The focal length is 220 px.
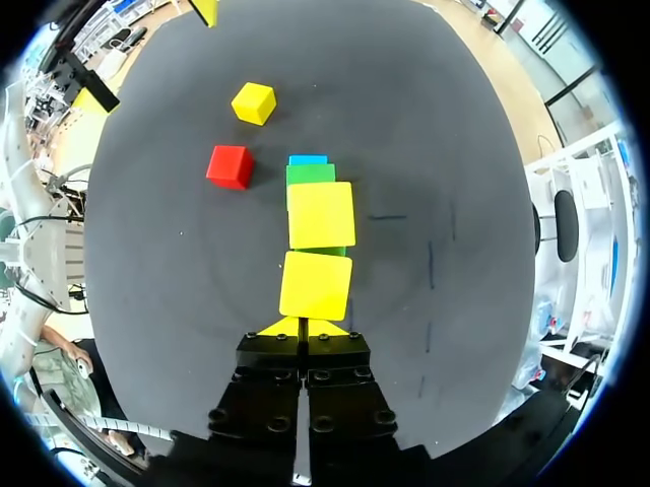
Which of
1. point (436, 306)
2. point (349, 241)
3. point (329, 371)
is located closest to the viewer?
point (329, 371)

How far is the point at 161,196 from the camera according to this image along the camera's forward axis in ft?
0.616

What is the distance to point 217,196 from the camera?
0.613 ft

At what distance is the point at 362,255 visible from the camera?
183 millimetres

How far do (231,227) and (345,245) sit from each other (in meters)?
0.126

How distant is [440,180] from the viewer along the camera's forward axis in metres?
0.185

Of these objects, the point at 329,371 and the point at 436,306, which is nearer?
the point at 329,371

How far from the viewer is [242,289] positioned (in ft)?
0.594

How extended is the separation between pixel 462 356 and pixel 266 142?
316 millimetres

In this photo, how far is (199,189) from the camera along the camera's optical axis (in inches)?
7.39

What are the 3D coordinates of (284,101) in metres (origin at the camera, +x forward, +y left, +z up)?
(0.193, 0.028, 0.142)

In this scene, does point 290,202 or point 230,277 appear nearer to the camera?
point 290,202

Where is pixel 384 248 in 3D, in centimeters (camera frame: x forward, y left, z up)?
(18.3, -6.4, -1.0)

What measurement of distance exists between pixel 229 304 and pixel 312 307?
121mm

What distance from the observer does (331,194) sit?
97mm

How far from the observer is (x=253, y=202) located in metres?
0.186

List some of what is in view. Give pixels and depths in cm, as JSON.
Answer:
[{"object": "end yellow cube", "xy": [315, 286], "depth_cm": 9.3}]

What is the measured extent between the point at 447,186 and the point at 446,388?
23.5 centimetres
